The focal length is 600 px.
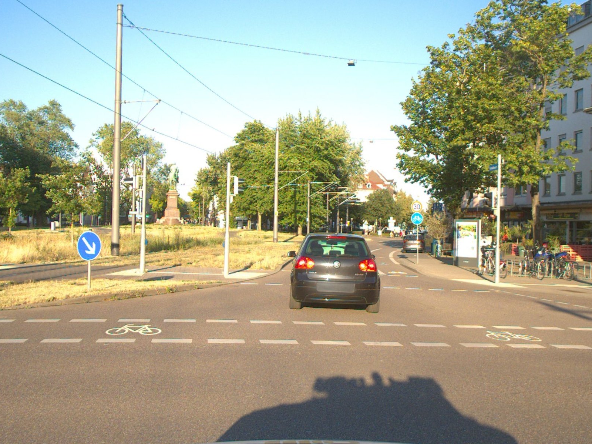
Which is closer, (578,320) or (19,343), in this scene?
(19,343)

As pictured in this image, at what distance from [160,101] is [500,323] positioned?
2105 centimetres

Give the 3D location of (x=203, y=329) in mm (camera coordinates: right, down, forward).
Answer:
(-1343, 1482, 8632)

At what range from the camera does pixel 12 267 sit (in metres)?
19.3

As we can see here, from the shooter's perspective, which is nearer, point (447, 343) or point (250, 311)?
point (447, 343)

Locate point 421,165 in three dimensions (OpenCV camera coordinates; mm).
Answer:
(8333, -3544, 39904)

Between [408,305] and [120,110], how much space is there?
19872 mm

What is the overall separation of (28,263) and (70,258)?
12.1 ft

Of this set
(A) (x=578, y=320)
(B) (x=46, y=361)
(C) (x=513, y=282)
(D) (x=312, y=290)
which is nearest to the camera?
(B) (x=46, y=361)

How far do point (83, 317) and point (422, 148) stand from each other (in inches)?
1369

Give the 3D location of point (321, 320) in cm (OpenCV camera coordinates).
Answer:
(42, 158, 1004)

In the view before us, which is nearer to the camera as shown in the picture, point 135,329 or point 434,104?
point 135,329

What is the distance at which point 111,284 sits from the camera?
14.0m

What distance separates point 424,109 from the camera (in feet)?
138

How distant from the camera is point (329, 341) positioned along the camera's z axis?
26.7 feet

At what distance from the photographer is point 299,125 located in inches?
3103

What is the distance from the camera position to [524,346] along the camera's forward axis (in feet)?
27.2

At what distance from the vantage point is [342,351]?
7.43 meters

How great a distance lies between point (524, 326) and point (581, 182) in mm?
38259

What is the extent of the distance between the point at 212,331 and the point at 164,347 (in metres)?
1.29

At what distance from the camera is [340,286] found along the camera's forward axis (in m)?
10.7

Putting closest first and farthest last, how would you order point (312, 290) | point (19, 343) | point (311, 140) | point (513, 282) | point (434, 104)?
point (19, 343) → point (312, 290) → point (513, 282) → point (434, 104) → point (311, 140)

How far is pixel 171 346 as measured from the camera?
7305mm
